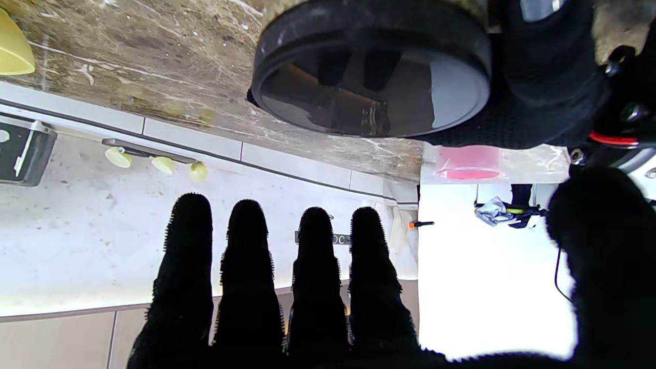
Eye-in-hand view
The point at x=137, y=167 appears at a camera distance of 57.5 cm.
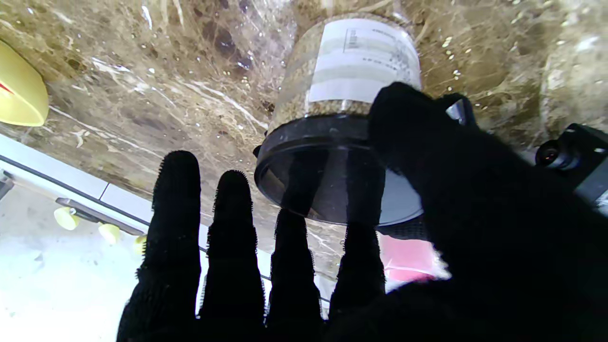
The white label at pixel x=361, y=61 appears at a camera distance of 11.7 cm.
